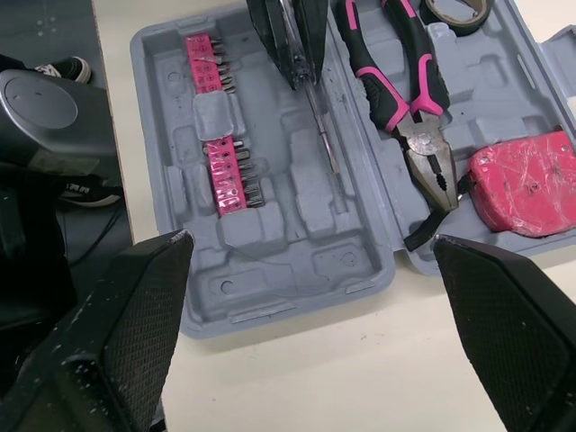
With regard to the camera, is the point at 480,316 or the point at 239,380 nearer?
the point at 480,316

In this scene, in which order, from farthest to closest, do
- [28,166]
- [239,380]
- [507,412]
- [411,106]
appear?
1. [28,166]
2. [411,106]
3. [239,380]
4. [507,412]

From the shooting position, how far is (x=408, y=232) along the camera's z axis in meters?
0.19

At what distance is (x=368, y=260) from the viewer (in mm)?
197

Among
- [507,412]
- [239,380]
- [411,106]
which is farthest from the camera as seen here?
[411,106]

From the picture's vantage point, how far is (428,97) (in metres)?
0.20

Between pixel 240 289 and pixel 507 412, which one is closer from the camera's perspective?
pixel 507 412

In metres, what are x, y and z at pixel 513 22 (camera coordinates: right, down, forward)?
(0.143, -0.125, 0.220)

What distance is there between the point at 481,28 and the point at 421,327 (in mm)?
197

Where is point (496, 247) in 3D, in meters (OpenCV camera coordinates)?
(0.050, 0.007, 0.083)

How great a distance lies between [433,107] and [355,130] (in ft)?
0.16

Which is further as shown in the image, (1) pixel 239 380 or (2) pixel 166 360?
(1) pixel 239 380

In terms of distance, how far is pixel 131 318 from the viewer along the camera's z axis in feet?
0.20

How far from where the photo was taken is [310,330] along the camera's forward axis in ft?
0.63

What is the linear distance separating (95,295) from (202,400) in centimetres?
14.9

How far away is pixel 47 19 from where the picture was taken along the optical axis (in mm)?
1094

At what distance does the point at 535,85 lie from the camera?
0.21m

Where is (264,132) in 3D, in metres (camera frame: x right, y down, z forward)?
(-0.015, -0.054, 0.220)

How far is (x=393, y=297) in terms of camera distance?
0.20 metres

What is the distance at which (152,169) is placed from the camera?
199mm

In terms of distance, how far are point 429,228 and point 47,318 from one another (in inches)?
10.40

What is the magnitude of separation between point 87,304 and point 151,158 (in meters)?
0.15

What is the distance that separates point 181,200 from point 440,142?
15.2cm
